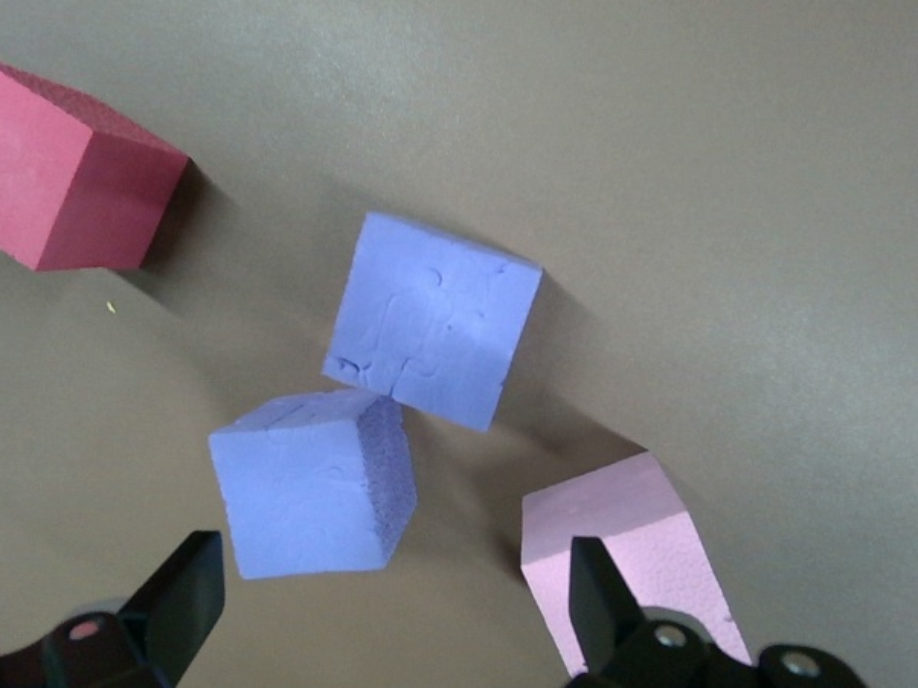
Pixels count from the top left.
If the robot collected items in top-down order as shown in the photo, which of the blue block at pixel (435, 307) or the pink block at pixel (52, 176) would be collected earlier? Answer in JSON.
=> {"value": "the pink block"}
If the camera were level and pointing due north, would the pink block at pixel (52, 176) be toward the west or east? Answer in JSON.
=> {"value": "west"}
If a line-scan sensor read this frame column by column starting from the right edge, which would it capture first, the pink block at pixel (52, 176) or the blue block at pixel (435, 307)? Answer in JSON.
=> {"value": "the blue block"}
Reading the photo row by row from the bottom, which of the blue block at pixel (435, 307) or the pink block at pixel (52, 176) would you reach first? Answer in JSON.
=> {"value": "the blue block"}
